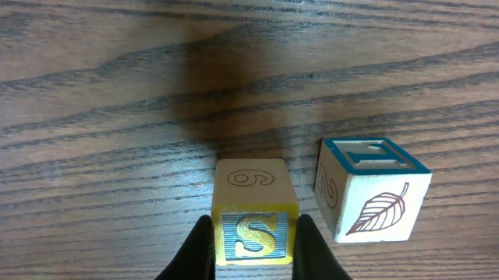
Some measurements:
[request] If this photo were rotated a quarter turn clockwise, would the leaf drawing at pixel (383, 209) end up above or below the reddish-brown drawing at pixel (243, 177)?
[reply] below
[request] If the arm picks up objects in order from the right of the image to the left, which does it grab first, the leaf drawing at pixel (383, 209) or the wooden block at pixel (255, 209)?
[reply] the leaf drawing
